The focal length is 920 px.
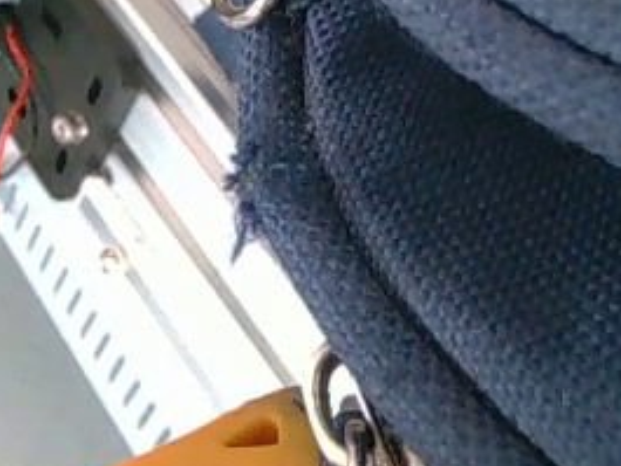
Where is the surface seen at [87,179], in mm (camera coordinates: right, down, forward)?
(-82, -21, 347)

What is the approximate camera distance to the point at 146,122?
322 millimetres

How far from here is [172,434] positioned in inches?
13.53

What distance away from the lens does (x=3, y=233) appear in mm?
400

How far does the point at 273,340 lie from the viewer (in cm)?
29.8

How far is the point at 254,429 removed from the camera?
0.278 ft

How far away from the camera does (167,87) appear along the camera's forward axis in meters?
0.31

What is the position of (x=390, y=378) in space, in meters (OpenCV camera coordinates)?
(0.005, 0.009, 0.058)

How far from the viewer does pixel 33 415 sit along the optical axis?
1.337 ft

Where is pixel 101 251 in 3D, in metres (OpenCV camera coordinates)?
(-0.076, 0.006, 0.346)

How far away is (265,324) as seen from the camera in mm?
300

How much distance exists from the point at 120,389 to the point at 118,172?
0.274 feet

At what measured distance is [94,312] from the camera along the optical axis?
0.36 meters
